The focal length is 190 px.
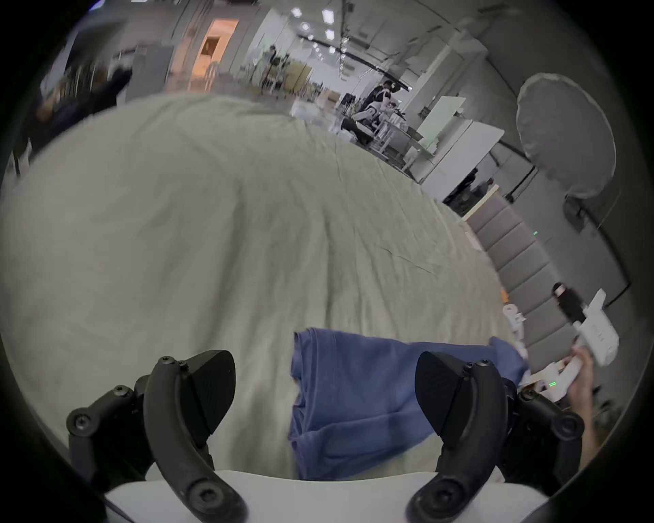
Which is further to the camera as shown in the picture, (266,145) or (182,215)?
(266,145)

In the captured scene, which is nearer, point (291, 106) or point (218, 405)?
point (218, 405)

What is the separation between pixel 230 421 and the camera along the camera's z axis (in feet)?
0.32

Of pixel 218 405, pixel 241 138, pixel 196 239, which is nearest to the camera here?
pixel 218 405

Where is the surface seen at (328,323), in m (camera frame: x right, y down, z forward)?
(0.001, 0.064, 0.196)

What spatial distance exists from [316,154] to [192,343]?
1.677 ft

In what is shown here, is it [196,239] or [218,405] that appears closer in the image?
[218,405]

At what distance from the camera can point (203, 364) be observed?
62 mm

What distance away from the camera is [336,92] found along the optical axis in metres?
4.66

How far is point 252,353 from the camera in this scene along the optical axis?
0.14 m

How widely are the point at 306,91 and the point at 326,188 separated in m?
6.87

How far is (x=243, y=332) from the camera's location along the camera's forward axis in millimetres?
146

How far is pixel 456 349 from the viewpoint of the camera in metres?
0.26

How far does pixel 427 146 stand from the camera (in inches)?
115.43

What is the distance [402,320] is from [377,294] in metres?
0.05

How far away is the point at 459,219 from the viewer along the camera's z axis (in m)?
1.06

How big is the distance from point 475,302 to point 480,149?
9.543 ft

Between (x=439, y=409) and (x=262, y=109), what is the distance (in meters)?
0.94

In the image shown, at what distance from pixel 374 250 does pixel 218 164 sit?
0.979ft

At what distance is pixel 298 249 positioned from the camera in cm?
23.4

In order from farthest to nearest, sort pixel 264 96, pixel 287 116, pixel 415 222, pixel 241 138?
pixel 264 96
pixel 287 116
pixel 415 222
pixel 241 138

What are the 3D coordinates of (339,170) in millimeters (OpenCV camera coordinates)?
(32, -241, 474)

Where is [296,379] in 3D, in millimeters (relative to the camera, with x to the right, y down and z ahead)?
(-26, 99, 145)
